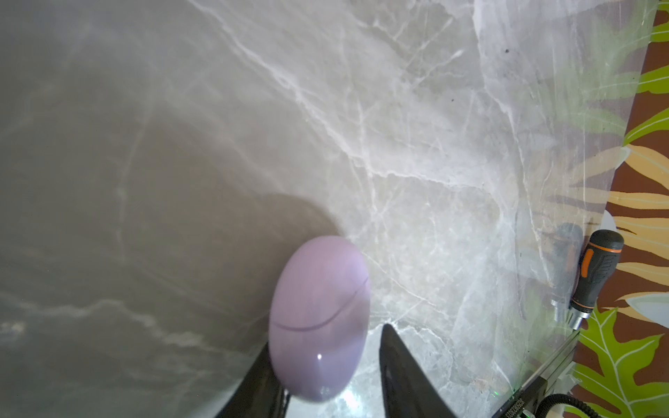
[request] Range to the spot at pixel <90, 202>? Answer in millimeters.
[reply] 60 millimeters.
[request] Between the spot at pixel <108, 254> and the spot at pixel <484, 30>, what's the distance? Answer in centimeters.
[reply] 19.6 centimeters.
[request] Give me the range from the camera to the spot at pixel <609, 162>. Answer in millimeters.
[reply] 353 millimeters.
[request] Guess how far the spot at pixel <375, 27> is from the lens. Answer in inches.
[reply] 3.8 inches.
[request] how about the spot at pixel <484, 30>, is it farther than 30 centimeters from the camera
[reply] No.
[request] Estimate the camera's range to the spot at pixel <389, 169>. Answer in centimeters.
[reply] 11.4 centimeters.
